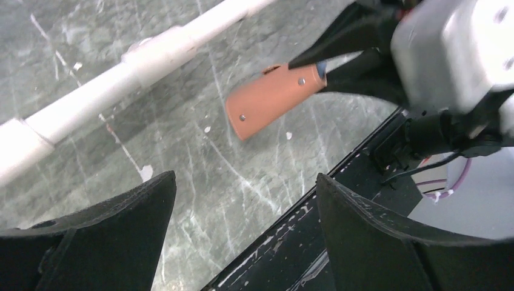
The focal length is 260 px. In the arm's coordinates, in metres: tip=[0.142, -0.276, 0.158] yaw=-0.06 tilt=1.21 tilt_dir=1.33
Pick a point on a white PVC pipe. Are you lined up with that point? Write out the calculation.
White PVC pipe: at (31, 136)
Going straight down, the gripper lands at: (192, 197)
Gap right in the image: about -0.128 m
Gap up in the image: about 0.031 m
Image right, in the arm's axes = (cos(yaw), sin(yaw)) = (cos(-0.06), sin(-0.06)) = (0.998, -0.060)
Image up, in the arm's axes = (-sin(yaw), cos(yaw)) = (0.060, 0.998)
Move = gap right * image right + gap up * image up = -0.128 * (0.998, -0.060) + 0.031 * (0.060, 0.998) = (-0.126, 0.039) m
Target = tip + move = (0.142, -0.276) + (-0.126, 0.039) = (0.016, -0.237) m
Length of the move = sqrt((-0.126)^2 + 0.039^2) = 0.132 m
Lined up (within 0.02 m)? 0.132 >= 0.02, so no
